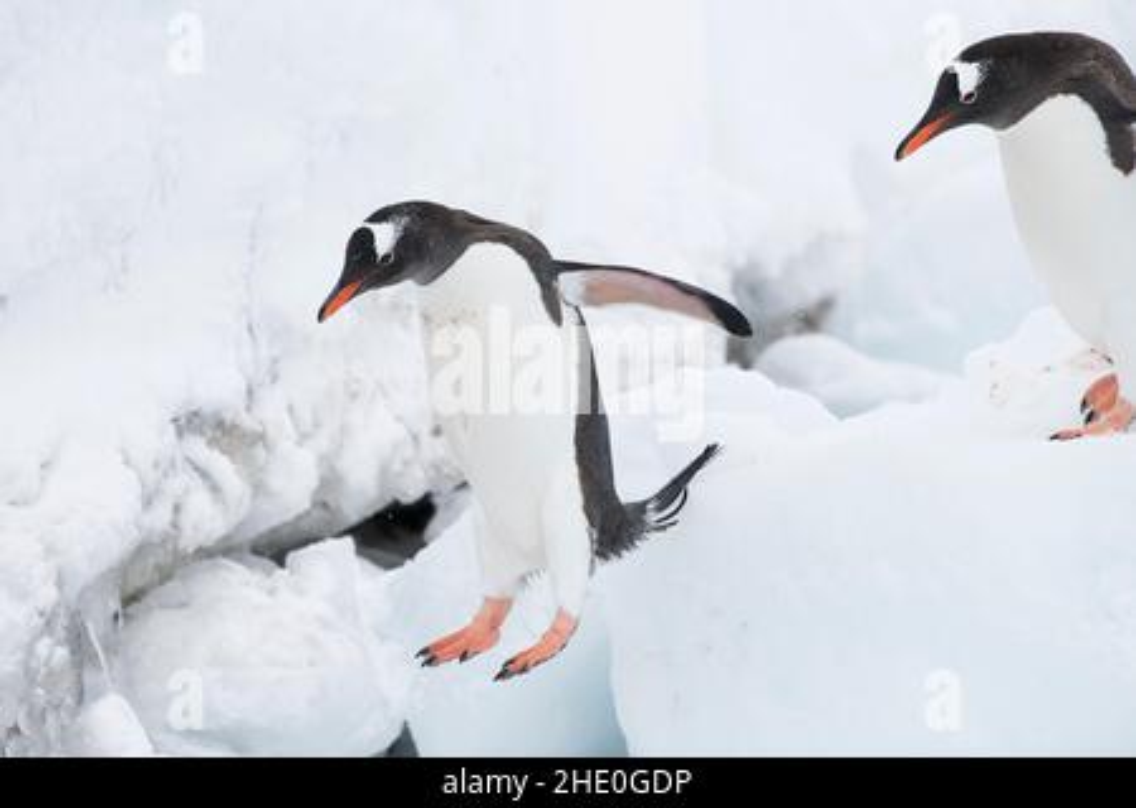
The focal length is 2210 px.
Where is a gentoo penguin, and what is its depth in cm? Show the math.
Pixel: (521, 435)
Edges: (465, 213), (566, 642)
Apparent size = √((566 − 465)² + (642 − 213)²) = 441 px
Physical size ≈ 55.0 cm
Distance = focal length × physical size ÷ apparent size = 2210 × 55.0 ÷ 441 = 275.6 cm
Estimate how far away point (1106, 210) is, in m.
2.73
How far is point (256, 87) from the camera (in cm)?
399.1
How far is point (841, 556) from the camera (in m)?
2.84
